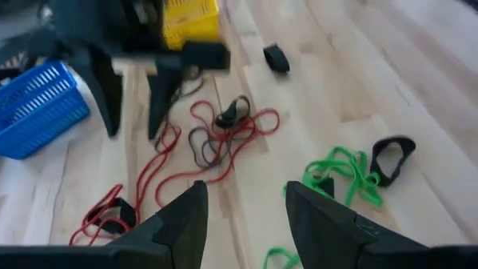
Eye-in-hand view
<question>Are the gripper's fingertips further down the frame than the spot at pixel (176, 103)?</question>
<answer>Yes.</answer>
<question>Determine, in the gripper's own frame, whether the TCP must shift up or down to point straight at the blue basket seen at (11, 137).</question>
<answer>Shift down.</answer>
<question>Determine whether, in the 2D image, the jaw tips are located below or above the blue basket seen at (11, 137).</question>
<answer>The jaw tips appear below the blue basket seen at (11, 137) in the 2D image.</answer>
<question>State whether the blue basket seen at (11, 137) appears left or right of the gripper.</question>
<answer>Left, no doubt.</answer>
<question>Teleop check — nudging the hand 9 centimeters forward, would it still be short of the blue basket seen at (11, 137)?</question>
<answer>yes</answer>
